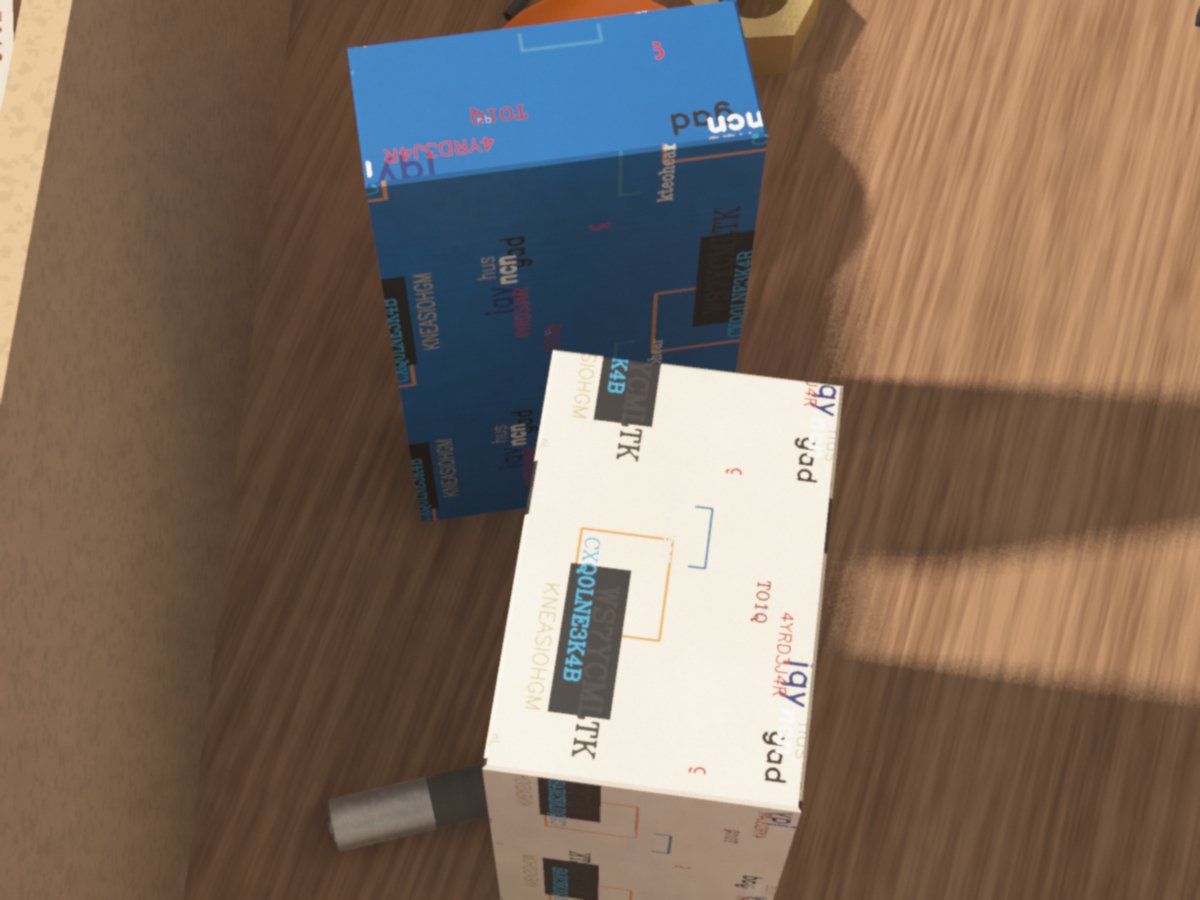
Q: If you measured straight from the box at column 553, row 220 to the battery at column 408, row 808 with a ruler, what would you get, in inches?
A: 6.8
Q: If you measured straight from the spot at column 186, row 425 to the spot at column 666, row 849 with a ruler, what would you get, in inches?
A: 7.1
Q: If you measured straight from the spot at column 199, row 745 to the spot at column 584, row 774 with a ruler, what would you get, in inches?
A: 7.7
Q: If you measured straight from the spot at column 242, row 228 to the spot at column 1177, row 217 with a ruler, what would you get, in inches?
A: 11.4
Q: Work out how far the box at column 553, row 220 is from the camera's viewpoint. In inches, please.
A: 18.8
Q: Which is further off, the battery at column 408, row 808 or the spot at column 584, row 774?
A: battery at column 408, row 808
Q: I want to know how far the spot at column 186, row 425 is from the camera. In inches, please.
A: 21.5
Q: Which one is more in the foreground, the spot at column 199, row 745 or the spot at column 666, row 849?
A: spot at column 666, row 849
